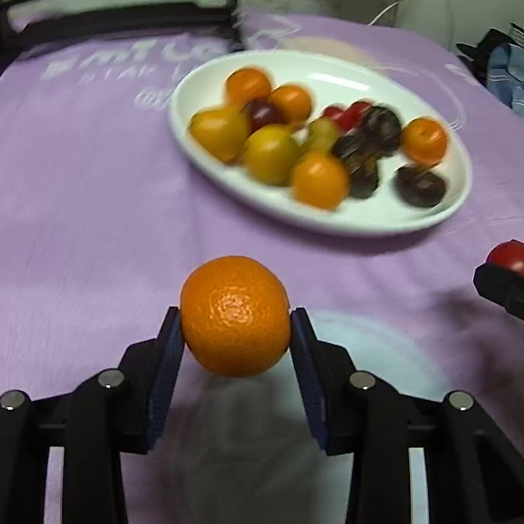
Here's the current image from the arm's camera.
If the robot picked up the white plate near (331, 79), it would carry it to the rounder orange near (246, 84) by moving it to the left in the frame.
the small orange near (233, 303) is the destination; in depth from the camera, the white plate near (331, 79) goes closer
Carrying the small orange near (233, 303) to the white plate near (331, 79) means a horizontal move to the right in the frame.
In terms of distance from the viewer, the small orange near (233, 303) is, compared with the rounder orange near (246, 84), closer.
